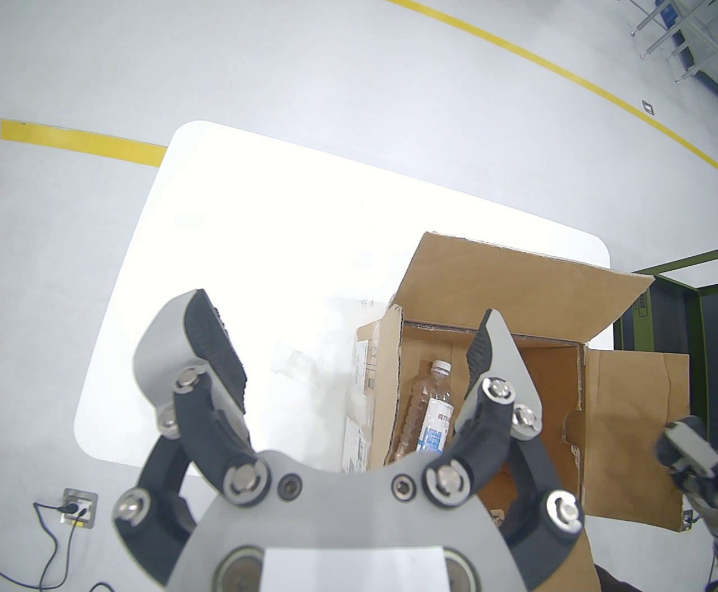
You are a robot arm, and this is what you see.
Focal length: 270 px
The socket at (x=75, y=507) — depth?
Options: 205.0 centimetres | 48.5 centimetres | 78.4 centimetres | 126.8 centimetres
78.4 centimetres
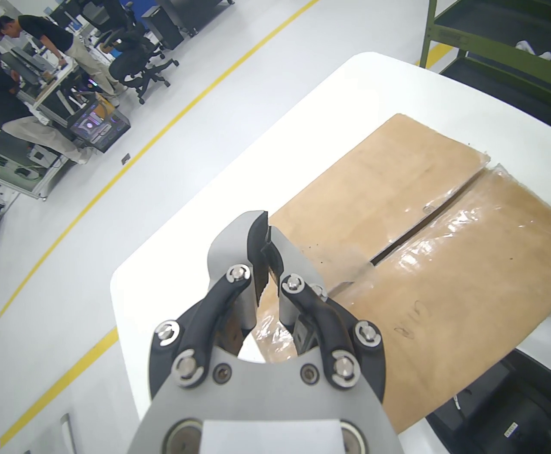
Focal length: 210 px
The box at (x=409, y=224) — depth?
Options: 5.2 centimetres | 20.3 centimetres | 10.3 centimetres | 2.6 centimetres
20.3 centimetres
